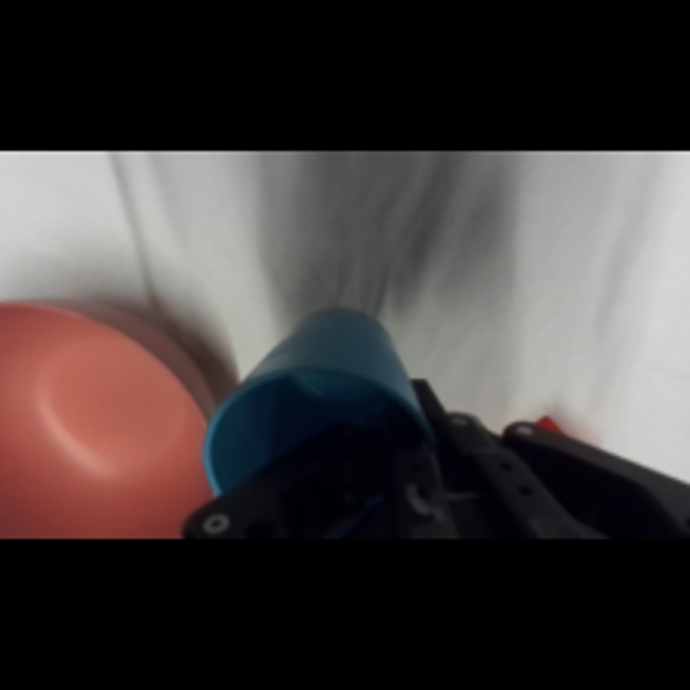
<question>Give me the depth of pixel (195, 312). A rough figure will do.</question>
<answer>0.23 meters.</answer>
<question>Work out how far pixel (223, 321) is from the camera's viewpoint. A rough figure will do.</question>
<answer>Around 0.24 meters.</answer>
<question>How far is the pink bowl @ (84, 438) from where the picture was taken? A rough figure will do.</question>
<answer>About 0.26 meters from the camera.</answer>
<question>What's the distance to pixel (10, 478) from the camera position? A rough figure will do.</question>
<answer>Roughly 0.24 meters from the viewpoint.</answer>
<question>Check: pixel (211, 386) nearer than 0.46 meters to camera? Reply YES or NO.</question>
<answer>YES</answer>
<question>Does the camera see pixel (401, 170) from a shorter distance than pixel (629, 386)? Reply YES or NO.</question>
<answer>YES</answer>
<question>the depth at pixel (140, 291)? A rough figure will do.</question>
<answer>Estimated at 0.23 meters.</answer>
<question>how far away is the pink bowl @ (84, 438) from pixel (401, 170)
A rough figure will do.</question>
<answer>approx 0.28 meters</answer>
